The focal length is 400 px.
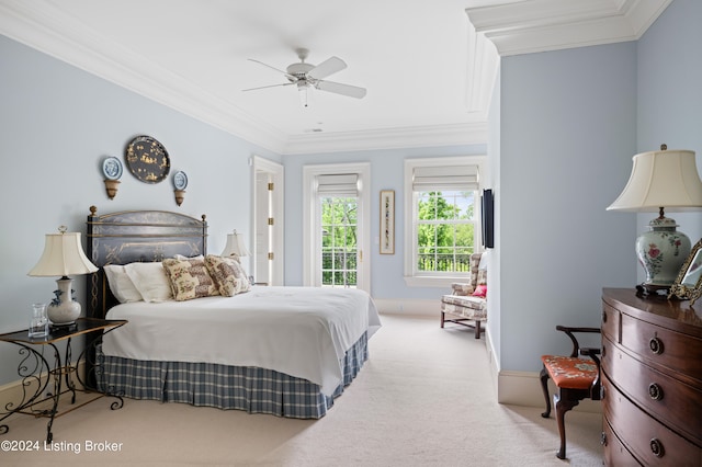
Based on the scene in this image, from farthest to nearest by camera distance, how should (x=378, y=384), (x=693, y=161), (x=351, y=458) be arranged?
(x=378, y=384)
(x=351, y=458)
(x=693, y=161)

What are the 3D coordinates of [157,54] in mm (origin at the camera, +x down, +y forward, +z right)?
(-1567, 3480, -1692)

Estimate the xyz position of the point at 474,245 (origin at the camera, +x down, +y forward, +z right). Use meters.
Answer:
(0.18, 6.05, 1.88)

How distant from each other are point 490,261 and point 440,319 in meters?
2.15

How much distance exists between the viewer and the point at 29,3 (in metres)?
2.67

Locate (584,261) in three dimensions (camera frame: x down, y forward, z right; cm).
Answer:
(20, 281, 165)

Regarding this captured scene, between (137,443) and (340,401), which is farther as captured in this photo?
(340,401)

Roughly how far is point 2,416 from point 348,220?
4.80 m

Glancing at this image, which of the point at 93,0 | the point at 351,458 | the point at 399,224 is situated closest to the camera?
the point at 351,458

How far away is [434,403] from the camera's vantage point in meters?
2.98

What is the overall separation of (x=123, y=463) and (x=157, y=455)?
17 cm

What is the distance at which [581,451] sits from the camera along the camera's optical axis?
91.0 inches

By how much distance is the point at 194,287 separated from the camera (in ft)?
11.5

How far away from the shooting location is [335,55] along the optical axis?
3500 millimetres

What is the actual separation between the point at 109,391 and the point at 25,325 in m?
0.79

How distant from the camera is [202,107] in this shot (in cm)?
455

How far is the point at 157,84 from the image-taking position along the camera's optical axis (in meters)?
3.91

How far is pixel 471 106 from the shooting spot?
4.75 meters

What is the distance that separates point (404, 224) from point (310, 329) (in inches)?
146

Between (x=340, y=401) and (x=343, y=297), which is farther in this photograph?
(x=343, y=297)

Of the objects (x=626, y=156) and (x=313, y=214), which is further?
(x=313, y=214)

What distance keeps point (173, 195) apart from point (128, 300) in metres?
1.35

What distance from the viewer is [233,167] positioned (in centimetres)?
527
